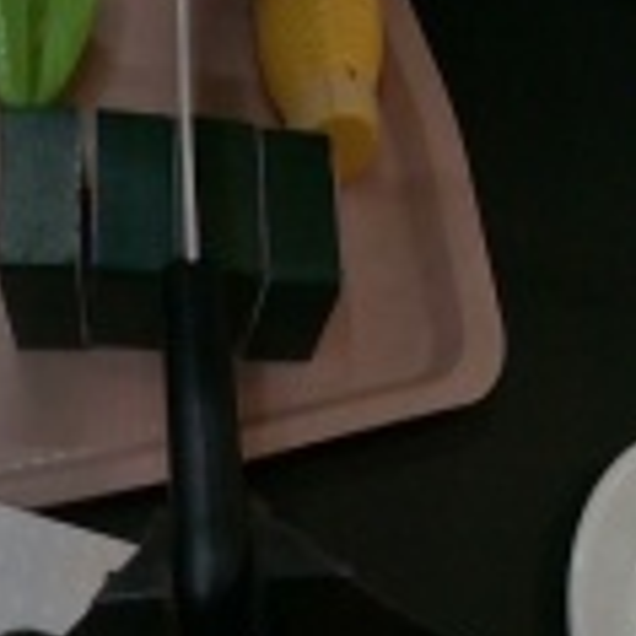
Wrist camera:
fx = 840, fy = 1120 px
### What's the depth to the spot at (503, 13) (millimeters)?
348 millimeters

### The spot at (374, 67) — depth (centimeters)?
27.5 centimeters

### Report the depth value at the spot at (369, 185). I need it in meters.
0.296 meters

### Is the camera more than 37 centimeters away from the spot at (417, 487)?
no

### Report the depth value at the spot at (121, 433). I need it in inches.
9.5 inches

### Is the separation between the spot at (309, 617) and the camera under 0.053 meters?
no

